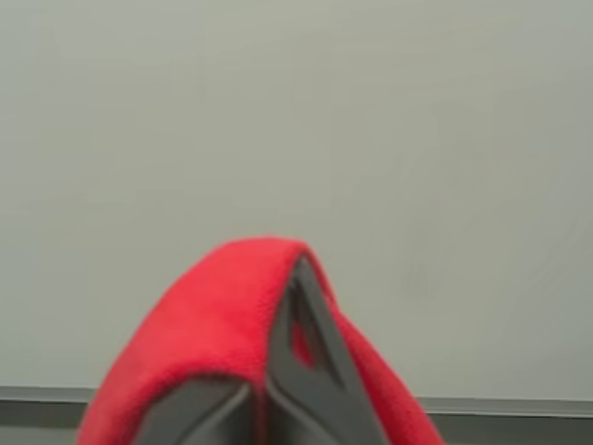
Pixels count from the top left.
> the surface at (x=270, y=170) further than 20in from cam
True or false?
true
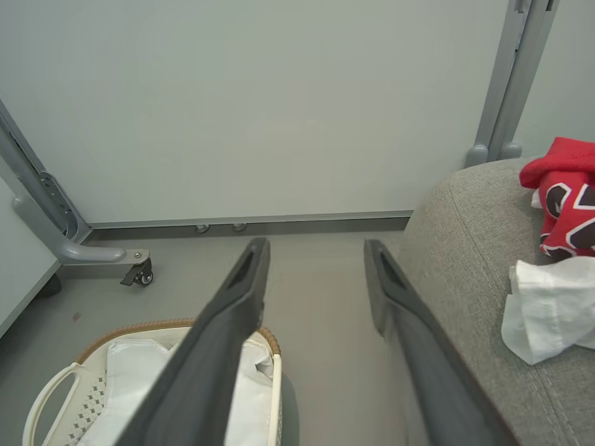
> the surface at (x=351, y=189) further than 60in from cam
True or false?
false
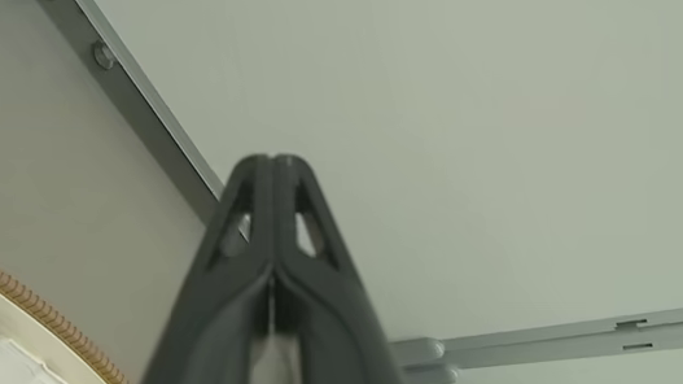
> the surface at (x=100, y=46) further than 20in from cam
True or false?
true
